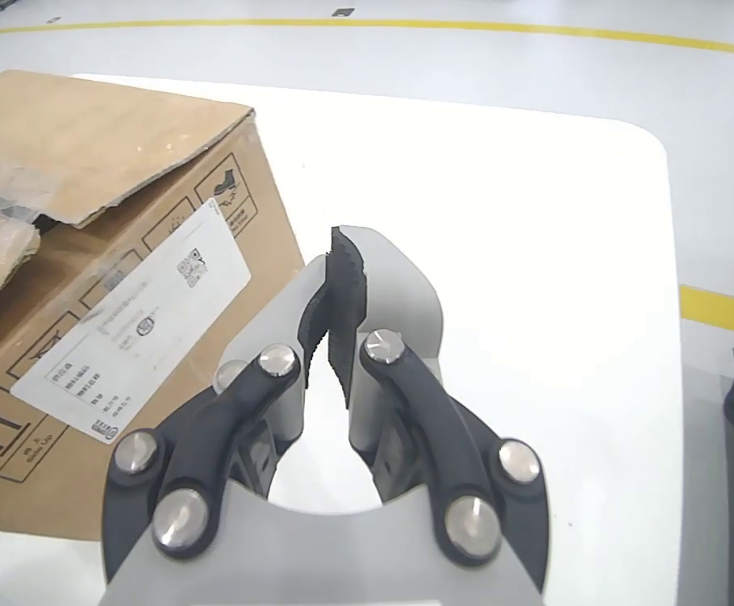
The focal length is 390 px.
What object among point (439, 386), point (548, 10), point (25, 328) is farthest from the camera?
point (548, 10)

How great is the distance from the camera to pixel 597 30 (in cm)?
170.8

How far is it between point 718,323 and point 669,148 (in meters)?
0.677

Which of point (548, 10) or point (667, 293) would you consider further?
point (548, 10)

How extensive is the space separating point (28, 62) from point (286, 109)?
319.8cm

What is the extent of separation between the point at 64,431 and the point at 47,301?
71mm

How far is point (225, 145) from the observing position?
20.3 cm

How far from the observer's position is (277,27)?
2056 mm

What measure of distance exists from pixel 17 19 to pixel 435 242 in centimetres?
484.9

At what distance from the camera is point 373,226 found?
0.367m

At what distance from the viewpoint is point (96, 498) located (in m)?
0.217

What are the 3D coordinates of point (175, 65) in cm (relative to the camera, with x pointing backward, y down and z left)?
(-194.5, -131.9, 107.6)

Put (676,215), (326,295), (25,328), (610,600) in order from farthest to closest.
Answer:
(676,215), (610,600), (25,328), (326,295)

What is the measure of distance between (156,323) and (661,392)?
321mm

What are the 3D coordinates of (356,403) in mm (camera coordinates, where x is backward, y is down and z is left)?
(-93, 23, 3)

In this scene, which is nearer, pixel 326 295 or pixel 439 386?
pixel 439 386

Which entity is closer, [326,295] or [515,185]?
[326,295]

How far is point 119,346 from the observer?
0.633 ft

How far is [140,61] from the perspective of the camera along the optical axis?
6.652 feet

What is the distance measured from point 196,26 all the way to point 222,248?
2828 mm

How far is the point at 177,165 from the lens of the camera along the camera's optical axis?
18.3 cm

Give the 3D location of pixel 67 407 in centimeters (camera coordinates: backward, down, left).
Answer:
(-17.9, 5.1, 14.4)

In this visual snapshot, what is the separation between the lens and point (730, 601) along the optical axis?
2.168 feet
